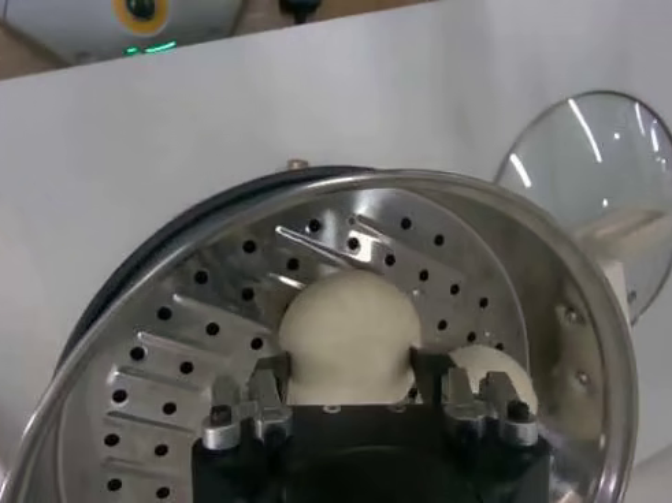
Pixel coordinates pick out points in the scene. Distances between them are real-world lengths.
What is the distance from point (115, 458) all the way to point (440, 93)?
1.249ft

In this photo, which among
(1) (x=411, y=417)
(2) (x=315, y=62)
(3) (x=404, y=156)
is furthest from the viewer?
(3) (x=404, y=156)

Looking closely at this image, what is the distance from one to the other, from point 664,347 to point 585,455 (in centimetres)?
42.1

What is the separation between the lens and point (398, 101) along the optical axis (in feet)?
1.336

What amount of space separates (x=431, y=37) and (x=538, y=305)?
0.265 m

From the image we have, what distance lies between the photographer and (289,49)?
368mm

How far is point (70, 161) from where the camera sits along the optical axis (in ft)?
1.055

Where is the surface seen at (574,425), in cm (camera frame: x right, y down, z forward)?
(14.5, 10.6, 27.2)

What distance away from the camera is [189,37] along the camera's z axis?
0.815 m

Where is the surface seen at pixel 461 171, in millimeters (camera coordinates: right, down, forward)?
(122, -77, 440)

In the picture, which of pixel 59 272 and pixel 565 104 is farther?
pixel 565 104

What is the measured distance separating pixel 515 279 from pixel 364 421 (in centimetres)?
17.0

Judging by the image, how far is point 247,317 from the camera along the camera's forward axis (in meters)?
0.233

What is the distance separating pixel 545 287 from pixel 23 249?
0.352 metres

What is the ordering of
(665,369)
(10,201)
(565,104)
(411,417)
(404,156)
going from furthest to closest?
(665,369)
(565,104)
(404,156)
(10,201)
(411,417)

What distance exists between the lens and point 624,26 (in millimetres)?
482

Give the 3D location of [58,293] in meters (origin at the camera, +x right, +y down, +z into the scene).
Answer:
(-0.207, 0.031, 0.331)

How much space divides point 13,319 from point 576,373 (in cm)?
38.3

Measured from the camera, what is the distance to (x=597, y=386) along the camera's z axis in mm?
251

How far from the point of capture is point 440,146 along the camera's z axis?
1.406 feet

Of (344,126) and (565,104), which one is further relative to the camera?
(565,104)

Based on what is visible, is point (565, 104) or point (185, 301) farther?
point (565, 104)

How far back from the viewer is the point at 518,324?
29.9cm
